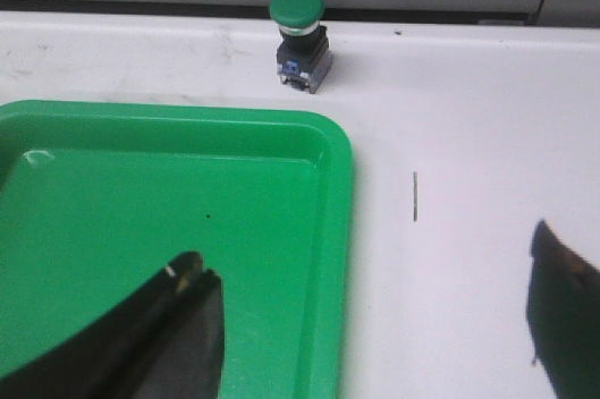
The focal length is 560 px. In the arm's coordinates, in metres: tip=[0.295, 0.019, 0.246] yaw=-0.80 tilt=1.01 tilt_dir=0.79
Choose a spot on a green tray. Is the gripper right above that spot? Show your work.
Green tray: pixel (111, 188)
Where the gripper would land: below the image
Error right in the image: about -0.180 m
Error up in the image: about 0.158 m
Image right, in the arm's axes = (cos(yaw), sin(yaw)) = (cos(-0.80), sin(-0.80)) = (0.697, -0.717)
Image up, in the arm's axes = (-sin(yaw), cos(yaw)) = (0.717, 0.697)
Move = error right * image right + error up * image up = -0.180 * (0.697, -0.717) + 0.158 * (0.717, 0.697) = (-0.012, 0.239) m
Target = tip + move = (0.295, 0.019) + (-0.012, 0.239) = (0.283, 0.258) m
Distance to move = sqrt((-0.012)^2 + 0.239^2) = 0.239 m
Lined up (within 0.02 m)? 0.239 >= 0.02, so no
